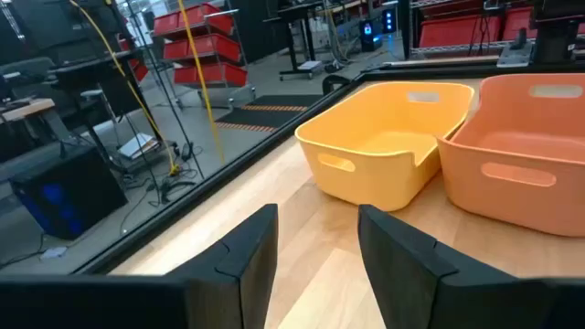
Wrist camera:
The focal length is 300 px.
Tell me if the point at (324,142) is beyond 50 cm from the camera.
No
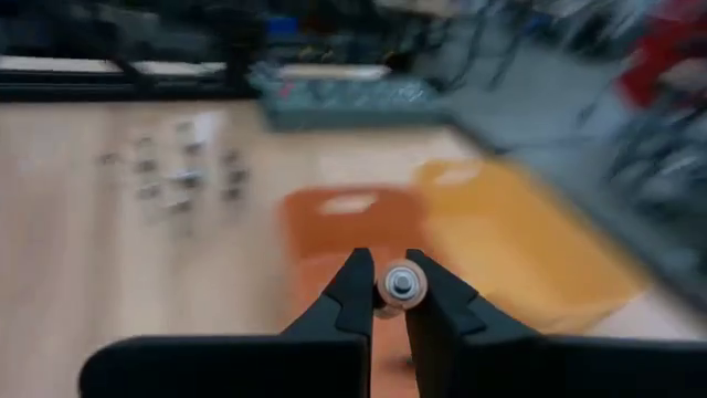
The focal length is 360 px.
Tell me if the point at (689,137) is beyond 100 cm from the camera.
Yes
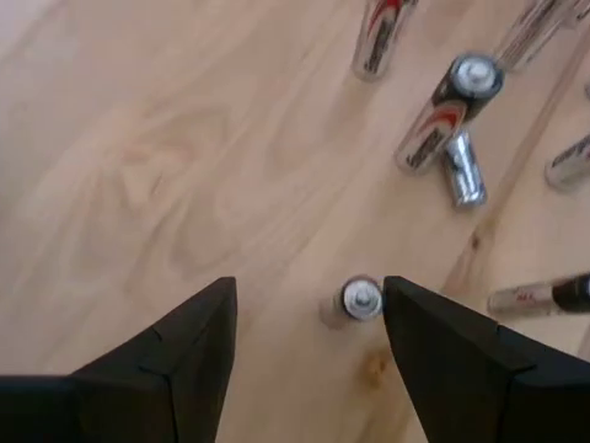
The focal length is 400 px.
Tell me if the point at (510,118) is beyond 9 cm from the camera.
Yes
